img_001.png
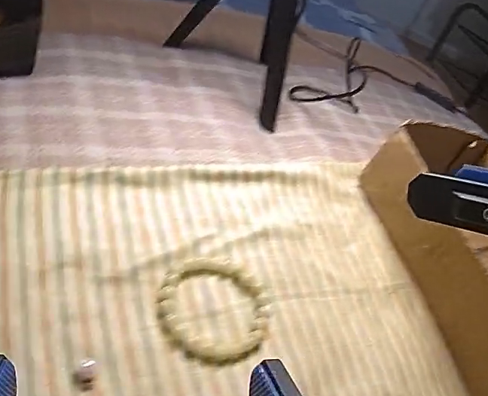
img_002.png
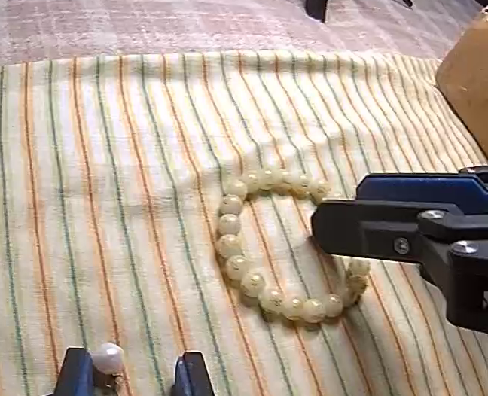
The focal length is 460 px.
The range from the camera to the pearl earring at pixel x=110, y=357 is 4.4 inches.
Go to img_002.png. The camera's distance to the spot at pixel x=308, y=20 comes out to 10.7 inches.
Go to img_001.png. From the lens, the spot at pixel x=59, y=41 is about 13.8 inches away.
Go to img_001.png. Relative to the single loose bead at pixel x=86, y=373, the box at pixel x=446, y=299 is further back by 4.2 inches.
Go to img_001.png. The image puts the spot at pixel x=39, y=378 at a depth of 6.7 inches.
